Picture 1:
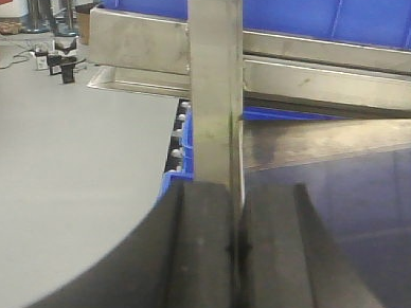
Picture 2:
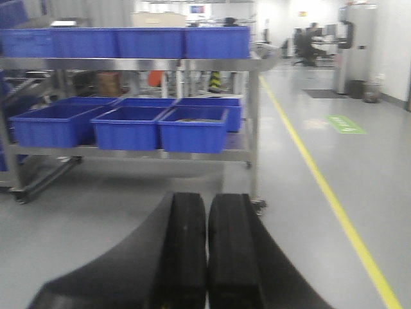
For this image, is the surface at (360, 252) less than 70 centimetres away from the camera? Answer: no
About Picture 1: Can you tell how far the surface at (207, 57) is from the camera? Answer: Around 60 centimetres.
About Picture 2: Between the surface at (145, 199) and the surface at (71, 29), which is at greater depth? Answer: It would be the surface at (145, 199).
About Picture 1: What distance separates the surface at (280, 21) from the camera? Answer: About 67 centimetres.
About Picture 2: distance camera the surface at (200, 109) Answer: The surface at (200, 109) sits about 207 centimetres away.
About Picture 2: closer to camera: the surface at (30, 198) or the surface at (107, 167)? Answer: Looks like the surface at (30, 198).
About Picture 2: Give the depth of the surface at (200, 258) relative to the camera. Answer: Approximately 9 centimetres.
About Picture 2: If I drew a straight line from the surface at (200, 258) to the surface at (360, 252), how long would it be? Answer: About 184 centimetres apart.
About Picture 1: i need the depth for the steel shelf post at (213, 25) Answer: Around 58 centimetres.
